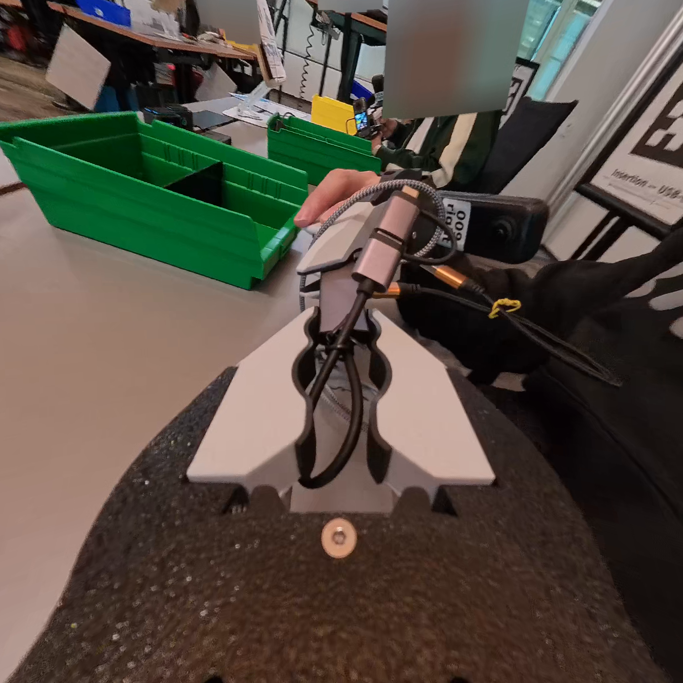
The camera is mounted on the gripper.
<question>Find which of the surface at x=563, y=176 and the surface at x=649, y=523 lies farther from the camera.</question>
<answer>The surface at x=563, y=176.</answer>
<question>Quick check: how far is the surface at x=302, y=198 from the surface at x=187, y=517?</question>
<answer>49.2 centimeters.</answer>
<question>Say the depth of the surface at x=58, y=353.</question>
<answer>25.0 centimeters.</answer>
<question>If I drew a straight line from the surface at x=563, y=176 to the surface at x=666, y=358, how long would it be?</question>
<answer>421.2 centimeters.</answer>
<question>The surface at x=187, y=517 — depth?</question>
<answer>5.6 centimeters.</answer>
<question>Is it the surface at x=302, y=198 or the surface at x=587, y=97 that's farther from the camera?</question>
<answer>The surface at x=587, y=97.</answer>
<question>Now find how far the surface at x=649, y=523 is from the surface at x=587, y=97.</question>
<answer>431.1 centimeters.</answer>
<question>please estimate depth for the surface at x=666, y=358</question>
<answer>23.6 centimeters.</answer>
